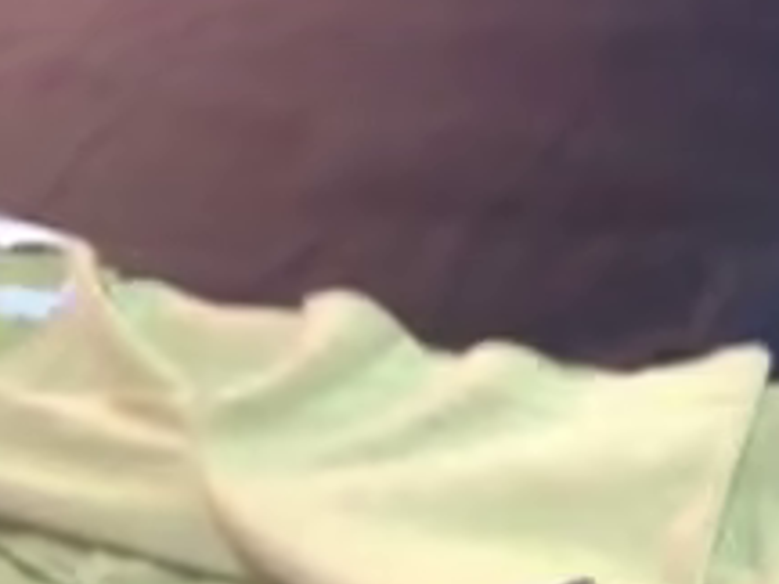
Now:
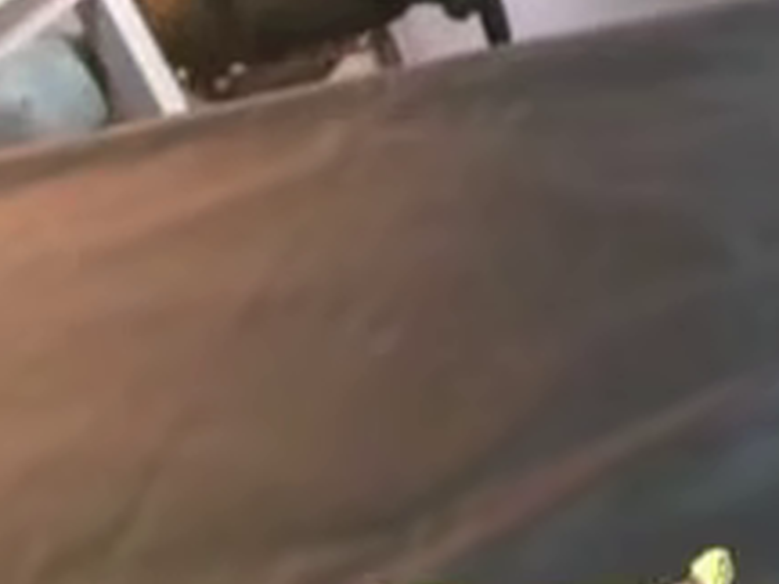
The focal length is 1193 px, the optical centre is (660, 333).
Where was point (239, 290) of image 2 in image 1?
[602, 24]
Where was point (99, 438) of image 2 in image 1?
[493, 123]
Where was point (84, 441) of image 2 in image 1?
[482, 124]
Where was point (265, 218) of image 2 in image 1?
out of view
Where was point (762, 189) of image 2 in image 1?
out of view
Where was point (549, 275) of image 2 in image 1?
out of view
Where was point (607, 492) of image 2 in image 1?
out of view
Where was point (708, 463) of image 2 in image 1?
out of view
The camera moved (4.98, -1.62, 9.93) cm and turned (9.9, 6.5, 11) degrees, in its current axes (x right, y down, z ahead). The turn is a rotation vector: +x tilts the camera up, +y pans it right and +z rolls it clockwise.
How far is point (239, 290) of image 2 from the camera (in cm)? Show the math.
In image 1: (602, 24)
Lens distortion: small
Corrected for the turn = (602, 24) rotated by (-9.9, -6.5, -11) degrees = (431, 262)
Shift in x = 431 - 239 = 192 px
Pixels from centre = 431 - 660 = -229 px
Depth = (focal length · move right - pixels from centre · move ahead) / shift = (1193 · 4.98 - (-229) · 9.93) / 192 = (5941.14 - (-2273.97)) / 192 = 8215.11 / 192 = 42.8 cm
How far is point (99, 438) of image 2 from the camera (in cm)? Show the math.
In image 1: (493, 123)
Lens distortion: small
Corrected for the turn = (493, 123) rotated by (-9.9, -6.5, -11) degrees = (338, 377)
Shift in x = 338 - 99 = 239 px
Pixels from centre = 338 - 660 = -322 px
Depth = (focal length · move right - pixels from centre · move ahead) / shift = (1193 · 4.98 - (-322) · 9.93) / 239 = (5941.14 - (-3197.46)) / 239 = 9138.6 / 239 = 38.2 cm
